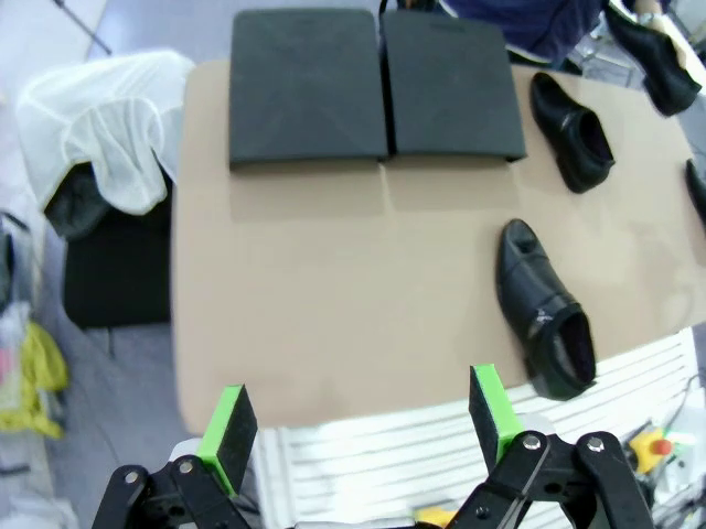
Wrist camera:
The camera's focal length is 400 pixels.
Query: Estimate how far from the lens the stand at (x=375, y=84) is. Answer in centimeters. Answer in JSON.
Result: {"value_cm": 52.6}
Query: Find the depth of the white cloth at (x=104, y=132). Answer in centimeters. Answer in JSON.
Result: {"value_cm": 82.2}
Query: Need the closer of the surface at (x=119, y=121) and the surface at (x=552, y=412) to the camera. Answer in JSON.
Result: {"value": "surface at (x=552, y=412)"}
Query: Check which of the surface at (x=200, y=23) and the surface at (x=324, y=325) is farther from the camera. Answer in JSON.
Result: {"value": "surface at (x=200, y=23)"}
